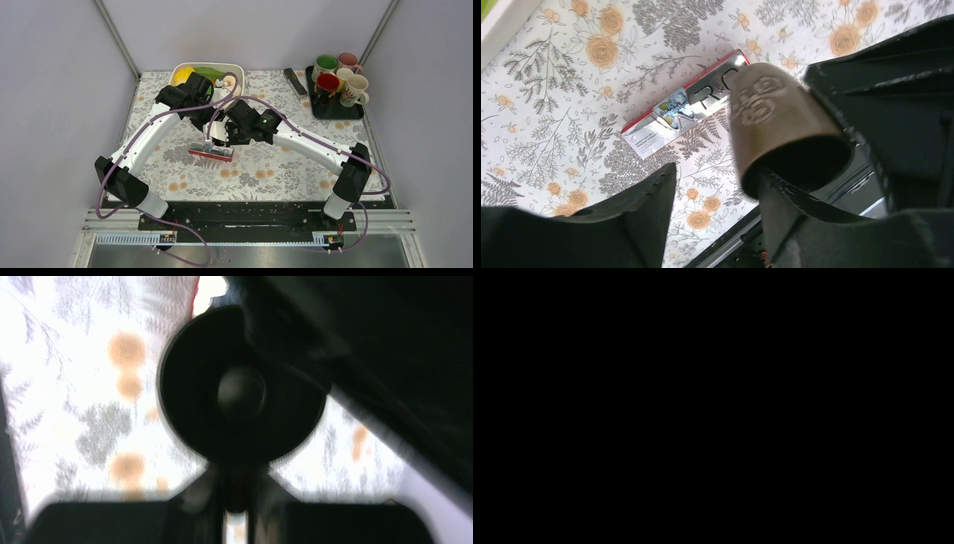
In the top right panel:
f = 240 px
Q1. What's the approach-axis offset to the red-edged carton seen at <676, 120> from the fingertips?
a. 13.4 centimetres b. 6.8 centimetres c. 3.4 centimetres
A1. a.

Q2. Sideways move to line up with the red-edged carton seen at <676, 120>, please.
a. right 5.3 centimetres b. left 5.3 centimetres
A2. b.

